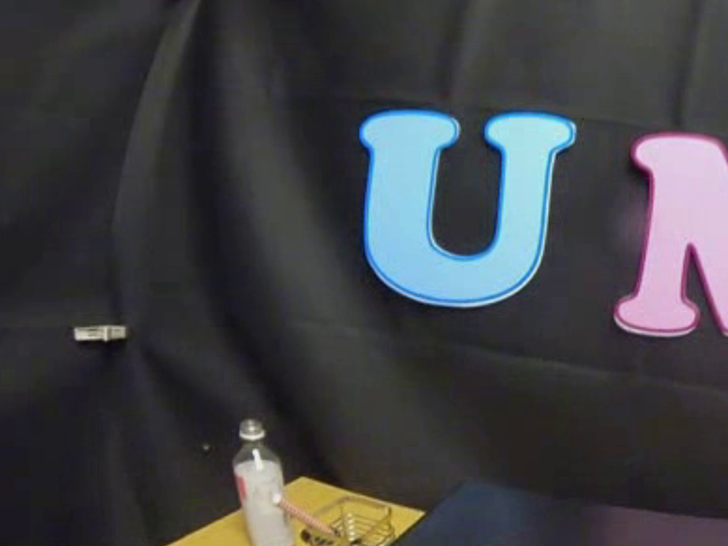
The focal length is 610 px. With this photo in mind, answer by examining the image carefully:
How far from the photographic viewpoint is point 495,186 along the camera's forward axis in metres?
0.832

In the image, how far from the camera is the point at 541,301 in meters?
0.803

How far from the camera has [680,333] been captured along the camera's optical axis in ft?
2.333

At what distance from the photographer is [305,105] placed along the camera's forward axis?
0.980 m

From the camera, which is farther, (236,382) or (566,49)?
(236,382)

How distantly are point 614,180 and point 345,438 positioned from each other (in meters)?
0.586

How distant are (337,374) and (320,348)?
0.166ft

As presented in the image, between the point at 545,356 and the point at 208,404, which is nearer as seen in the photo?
the point at 545,356

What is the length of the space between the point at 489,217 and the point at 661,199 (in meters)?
0.238

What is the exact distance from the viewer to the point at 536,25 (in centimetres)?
80.5

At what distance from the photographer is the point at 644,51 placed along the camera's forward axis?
732mm

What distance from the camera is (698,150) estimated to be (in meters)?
0.696

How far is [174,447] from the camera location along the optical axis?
104.2cm

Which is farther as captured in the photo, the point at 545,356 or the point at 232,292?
the point at 232,292

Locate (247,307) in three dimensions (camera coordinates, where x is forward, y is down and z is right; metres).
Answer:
(0.991, 0.058, -0.194)

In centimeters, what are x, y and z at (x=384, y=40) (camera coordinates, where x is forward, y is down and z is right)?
(91.7, -41.0, -0.3)

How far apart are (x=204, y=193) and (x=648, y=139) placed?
0.735 metres

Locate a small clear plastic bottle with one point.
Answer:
(262,488)

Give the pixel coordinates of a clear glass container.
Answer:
[352,539]
